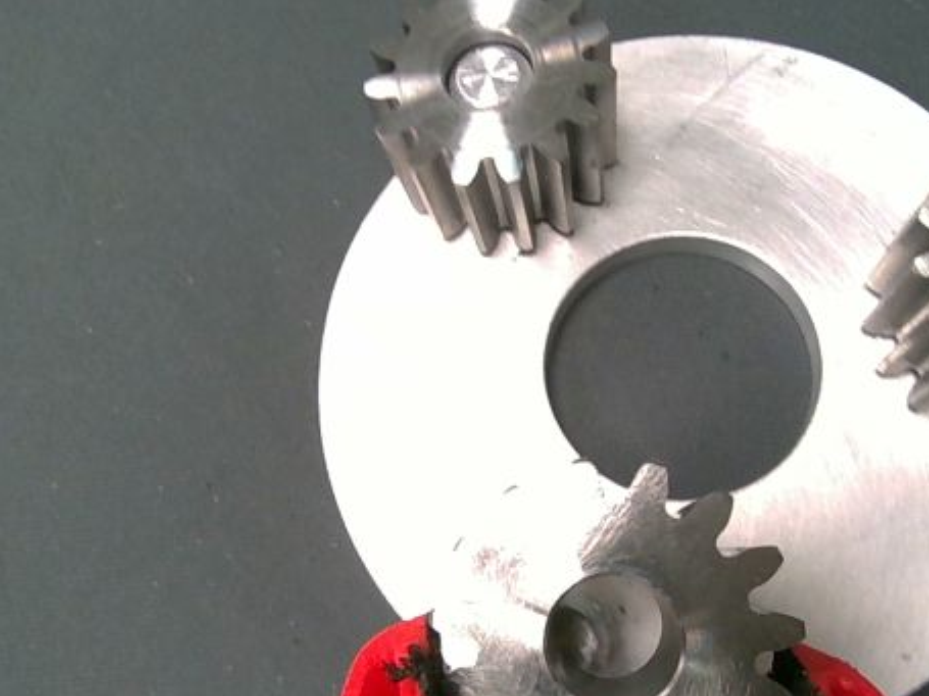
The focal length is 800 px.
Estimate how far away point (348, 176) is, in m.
0.163
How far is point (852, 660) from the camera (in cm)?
13.2
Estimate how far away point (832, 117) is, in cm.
14.6
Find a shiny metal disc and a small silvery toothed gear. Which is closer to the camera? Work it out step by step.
Shiny metal disc: at (776, 162), depth ≈ 14.6 cm
Small silvery toothed gear: at (491, 94), depth ≈ 12.4 cm
Depths: 12.4 < 14.6
Answer: small silvery toothed gear
